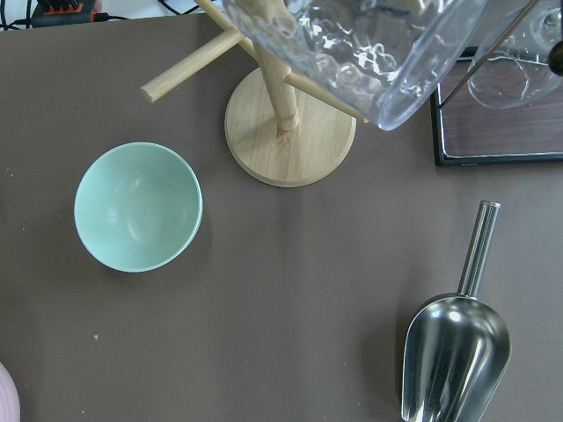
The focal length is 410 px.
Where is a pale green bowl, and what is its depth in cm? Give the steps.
Position in the image: (138, 207)
Edge pixels: (138, 142), (138, 272)
Apparent size = 272 - 142 = 130 px
Actual size ~ 13.4 cm
Distance from the camera = focal length * actual size / apparent size = 410 * 13.4 / 130 = 42.3 cm
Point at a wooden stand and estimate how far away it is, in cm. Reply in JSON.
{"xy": [290, 127], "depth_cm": 45.2}
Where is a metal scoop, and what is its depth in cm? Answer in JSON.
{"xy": [453, 352], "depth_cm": 40.7}
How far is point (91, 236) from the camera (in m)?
0.424
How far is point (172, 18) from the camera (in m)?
0.501
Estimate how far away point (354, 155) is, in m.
0.462
